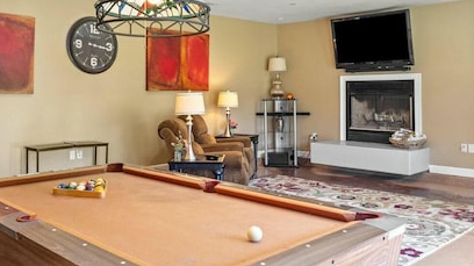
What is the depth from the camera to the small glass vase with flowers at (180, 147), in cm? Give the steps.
Edges: (179, 136), (180, 161)
Actual size parallel to the image plane: about 27.0 cm
Size in the image = sqrt((180 - 179)^2 + (161 - 136)^2) = 25 px
Focal length: about 460 px
Depth = focal length * actual size / size in the image = 460 * 27.0 / 25 = 496.8 cm
